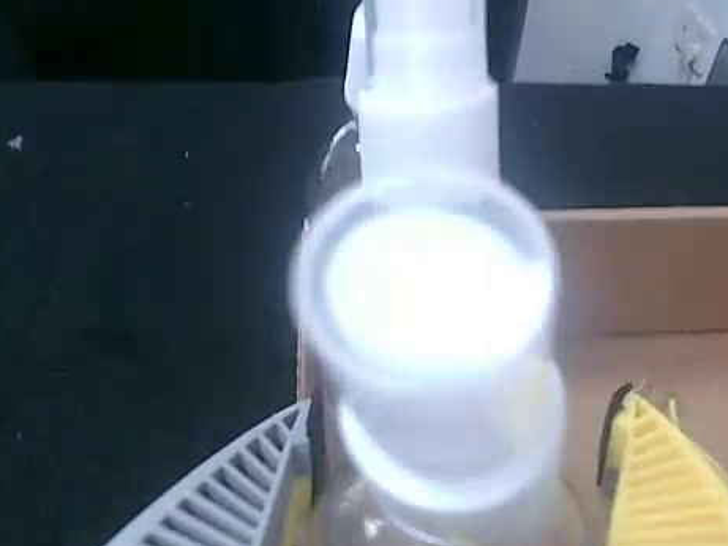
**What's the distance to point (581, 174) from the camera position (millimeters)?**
It's about 343 mm away.

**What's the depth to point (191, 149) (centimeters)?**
It's about 35.1 cm away.

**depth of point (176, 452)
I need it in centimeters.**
Estimated at 22.5 cm.

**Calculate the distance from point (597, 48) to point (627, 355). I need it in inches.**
It comes to 57.7 in.

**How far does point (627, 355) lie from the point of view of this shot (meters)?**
Point (627, 355) sits about 0.248 m away.

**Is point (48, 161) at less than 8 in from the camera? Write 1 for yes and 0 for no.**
0

